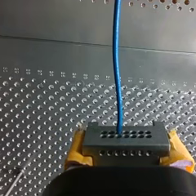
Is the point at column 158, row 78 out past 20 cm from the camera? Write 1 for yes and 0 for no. 1
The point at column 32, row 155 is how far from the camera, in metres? 0.496 m
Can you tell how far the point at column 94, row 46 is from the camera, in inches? 16.8 in
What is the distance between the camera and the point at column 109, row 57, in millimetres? 429 mm
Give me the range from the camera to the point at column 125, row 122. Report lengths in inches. 18.2 in
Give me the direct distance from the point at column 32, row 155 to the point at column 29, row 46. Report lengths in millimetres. 209 mm
